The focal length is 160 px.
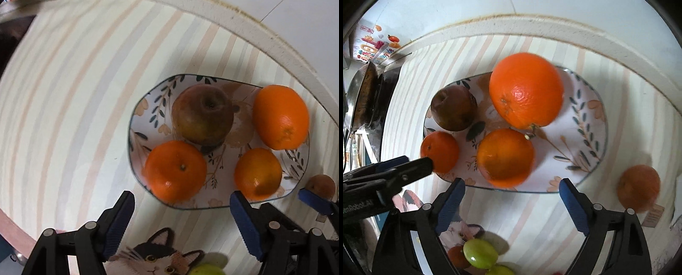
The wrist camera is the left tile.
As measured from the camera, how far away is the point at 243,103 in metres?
0.20

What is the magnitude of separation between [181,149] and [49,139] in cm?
18.8

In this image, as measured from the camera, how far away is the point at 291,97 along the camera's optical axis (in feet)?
0.45

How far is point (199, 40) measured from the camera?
0.21 metres

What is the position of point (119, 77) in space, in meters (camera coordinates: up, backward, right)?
(0.080, -0.197, -0.068)

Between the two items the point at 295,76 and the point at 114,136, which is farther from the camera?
the point at 295,76

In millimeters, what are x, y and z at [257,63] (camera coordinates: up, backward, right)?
(128, -219, 144)

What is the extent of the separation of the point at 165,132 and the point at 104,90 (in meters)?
0.10

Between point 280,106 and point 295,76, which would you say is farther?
point 295,76

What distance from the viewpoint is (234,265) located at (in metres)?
0.20

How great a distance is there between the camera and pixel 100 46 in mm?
196

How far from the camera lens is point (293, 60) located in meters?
0.20

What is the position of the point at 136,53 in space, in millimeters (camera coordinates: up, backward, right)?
(118, -200, -47)

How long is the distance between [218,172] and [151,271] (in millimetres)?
189

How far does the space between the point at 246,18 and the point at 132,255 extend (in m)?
0.40

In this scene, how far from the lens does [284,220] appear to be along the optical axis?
0.09 meters

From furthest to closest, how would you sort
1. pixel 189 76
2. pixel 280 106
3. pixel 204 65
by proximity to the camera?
pixel 204 65 → pixel 189 76 → pixel 280 106

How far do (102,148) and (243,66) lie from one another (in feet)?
0.78

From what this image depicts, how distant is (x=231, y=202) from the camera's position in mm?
108

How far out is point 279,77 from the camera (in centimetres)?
22.3

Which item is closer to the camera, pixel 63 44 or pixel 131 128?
pixel 131 128

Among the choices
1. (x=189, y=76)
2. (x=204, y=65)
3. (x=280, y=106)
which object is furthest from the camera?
(x=204, y=65)

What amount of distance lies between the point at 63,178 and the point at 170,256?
19.2 cm
